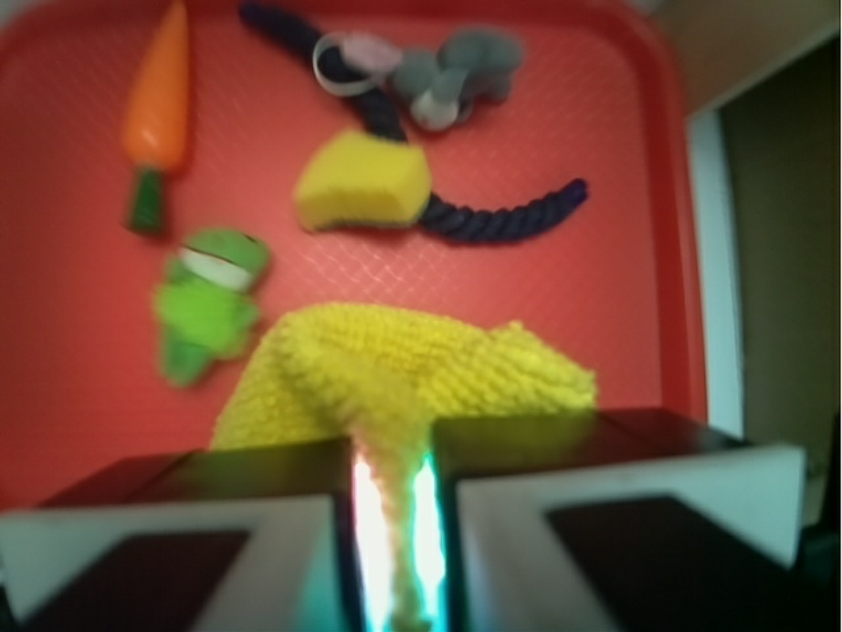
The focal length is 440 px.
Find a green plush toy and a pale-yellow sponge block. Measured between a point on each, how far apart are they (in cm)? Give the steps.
Green plush toy: pixel (205, 312), depth ≈ 18.9 cm
Pale-yellow sponge block: pixel (363, 181), depth ≈ 18.2 cm
Difference across the image ≈ 8.9 cm
Depth difference = 18.9 − 18.2 = 0.7 cm
Total distance = √(difference across the image² + depth difference²) = √(8.9² + 0.7²) = 8.9 cm
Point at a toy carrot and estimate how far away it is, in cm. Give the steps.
Pixel: (155, 117)
Edge pixels: (127, 114), (187, 118)
Size in the image = √((187 − 127)² + (118 − 114)²) = 60 px
Actual size ≈ 2.7 cm
Distance = focal length × actual size ÷ size in the image = 440 × 2.7 ÷ 60 = 19.8 cm
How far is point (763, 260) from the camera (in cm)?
23.2
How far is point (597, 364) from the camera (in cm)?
23.6
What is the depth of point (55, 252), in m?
0.212
